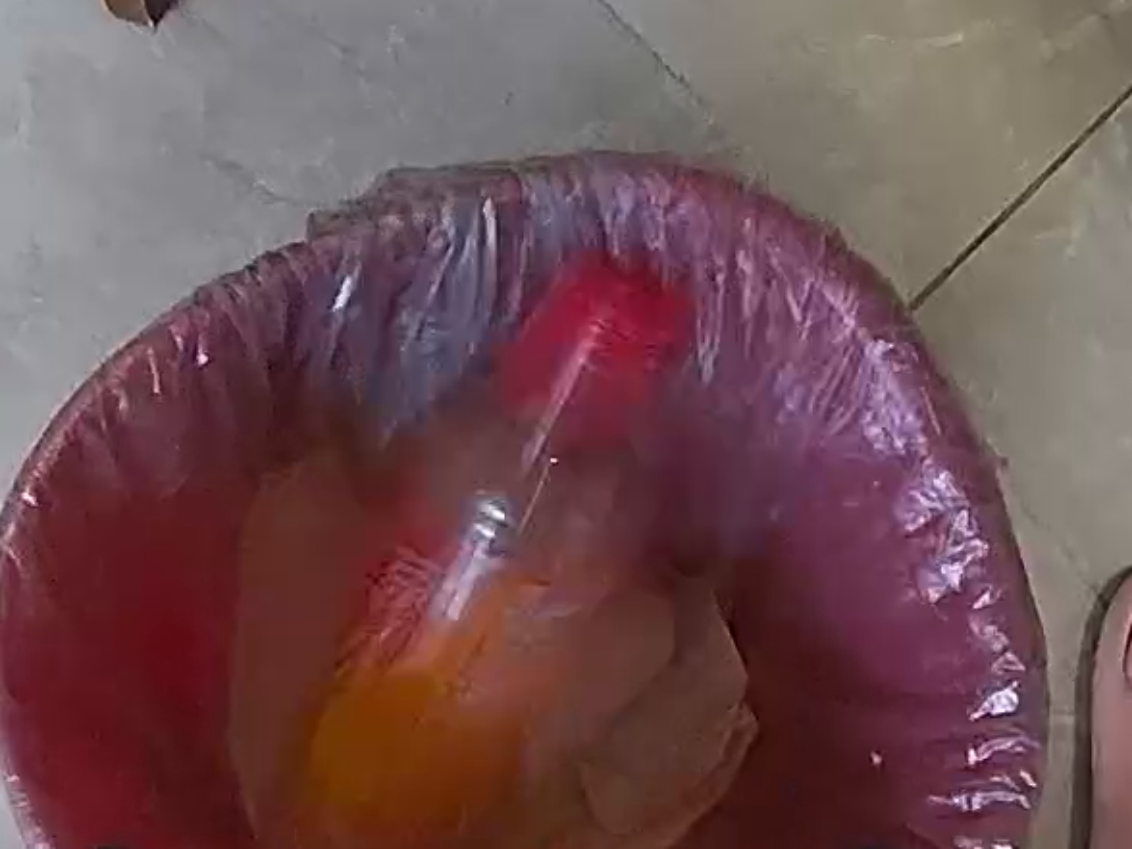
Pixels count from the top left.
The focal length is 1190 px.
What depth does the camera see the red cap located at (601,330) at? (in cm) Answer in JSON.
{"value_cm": 26.9}
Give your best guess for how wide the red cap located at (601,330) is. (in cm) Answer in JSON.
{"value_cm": 3.4}
